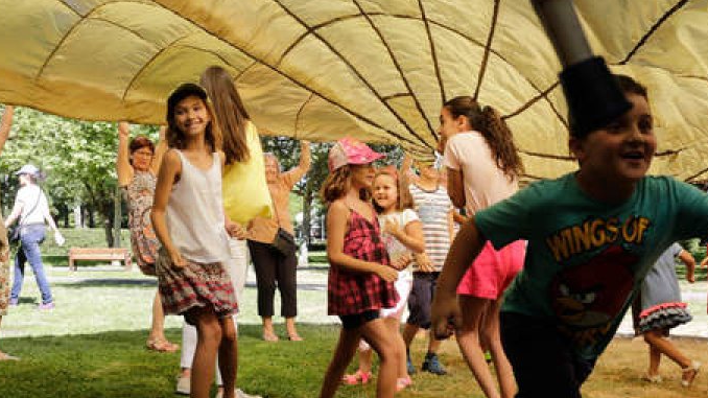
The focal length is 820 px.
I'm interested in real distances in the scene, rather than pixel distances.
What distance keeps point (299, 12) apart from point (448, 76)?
1039 millimetres

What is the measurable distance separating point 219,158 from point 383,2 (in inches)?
54.0

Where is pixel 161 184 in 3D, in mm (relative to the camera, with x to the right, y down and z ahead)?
(-1096, -84, 4647)

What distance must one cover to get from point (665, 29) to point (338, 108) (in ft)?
10.8

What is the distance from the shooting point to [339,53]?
5.56 m

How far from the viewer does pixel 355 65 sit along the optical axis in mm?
5642

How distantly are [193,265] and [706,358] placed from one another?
20.6 feet

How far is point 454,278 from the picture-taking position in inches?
113

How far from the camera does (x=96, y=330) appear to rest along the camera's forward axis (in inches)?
395

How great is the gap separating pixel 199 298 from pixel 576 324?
2.40 m

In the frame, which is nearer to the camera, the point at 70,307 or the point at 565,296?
the point at 565,296

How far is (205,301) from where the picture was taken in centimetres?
469

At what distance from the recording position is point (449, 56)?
5.04m

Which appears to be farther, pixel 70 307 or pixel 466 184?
pixel 70 307

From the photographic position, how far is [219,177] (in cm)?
496

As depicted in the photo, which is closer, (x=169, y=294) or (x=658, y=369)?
(x=169, y=294)

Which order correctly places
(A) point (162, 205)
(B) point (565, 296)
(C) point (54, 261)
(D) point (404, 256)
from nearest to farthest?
(B) point (565, 296) < (A) point (162, 205) < (D) point (404, 256) < (C) point (54, 261)

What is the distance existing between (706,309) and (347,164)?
11.1m

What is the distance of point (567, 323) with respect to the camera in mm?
2954

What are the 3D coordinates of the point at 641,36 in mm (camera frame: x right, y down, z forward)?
(1290, -732, 3701)

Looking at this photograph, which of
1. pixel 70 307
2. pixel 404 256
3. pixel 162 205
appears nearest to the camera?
pixel 162 205

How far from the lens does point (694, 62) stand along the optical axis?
12.7 feet

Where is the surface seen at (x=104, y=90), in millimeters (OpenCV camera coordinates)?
(-2046, -892, 6669)
